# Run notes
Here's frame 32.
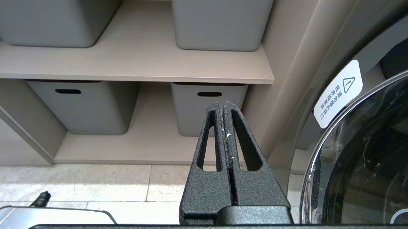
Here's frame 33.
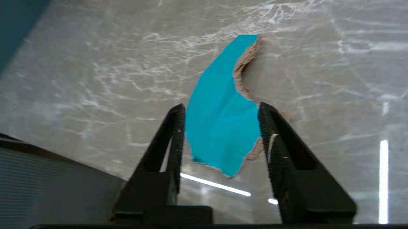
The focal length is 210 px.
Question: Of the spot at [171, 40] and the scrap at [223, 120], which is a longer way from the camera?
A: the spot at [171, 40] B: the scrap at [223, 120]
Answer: A: the spot at [171, 40]

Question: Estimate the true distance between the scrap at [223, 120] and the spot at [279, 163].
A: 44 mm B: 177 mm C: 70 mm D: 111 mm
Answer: D: 111 mm

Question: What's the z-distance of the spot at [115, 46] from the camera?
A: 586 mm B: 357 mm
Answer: B: 357 mm

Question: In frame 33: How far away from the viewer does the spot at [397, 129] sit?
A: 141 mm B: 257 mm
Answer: A: 141 mm

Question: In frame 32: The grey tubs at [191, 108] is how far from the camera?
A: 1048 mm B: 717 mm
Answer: B: 717 mm

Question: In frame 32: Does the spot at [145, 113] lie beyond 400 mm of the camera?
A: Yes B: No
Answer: A: Yes

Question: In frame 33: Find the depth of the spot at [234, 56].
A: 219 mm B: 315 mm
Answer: A: 219 mm

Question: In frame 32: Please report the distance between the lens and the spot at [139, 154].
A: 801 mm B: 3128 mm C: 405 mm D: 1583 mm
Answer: A: 801 mm

